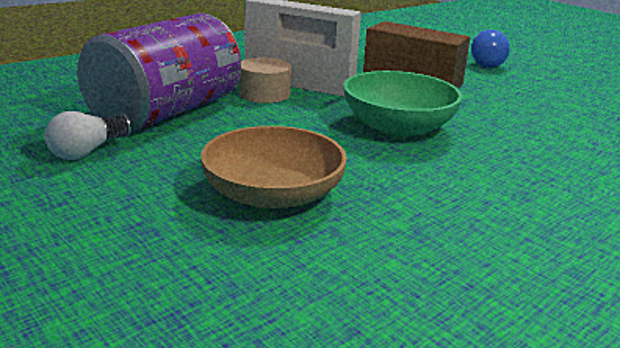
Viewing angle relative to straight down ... 63°
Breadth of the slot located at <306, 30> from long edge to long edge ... 2.5 cm
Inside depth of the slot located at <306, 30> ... 1.0 cm
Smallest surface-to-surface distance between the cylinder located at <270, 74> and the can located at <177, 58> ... 1.0 cm
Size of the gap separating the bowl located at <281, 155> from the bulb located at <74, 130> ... 7.1 cm
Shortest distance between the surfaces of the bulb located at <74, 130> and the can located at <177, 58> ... 0.5 cm
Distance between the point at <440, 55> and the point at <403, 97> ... 7.5 cm
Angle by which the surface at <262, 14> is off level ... 90°
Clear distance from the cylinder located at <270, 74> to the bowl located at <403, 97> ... 6.1 cm
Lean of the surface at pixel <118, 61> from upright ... 1°
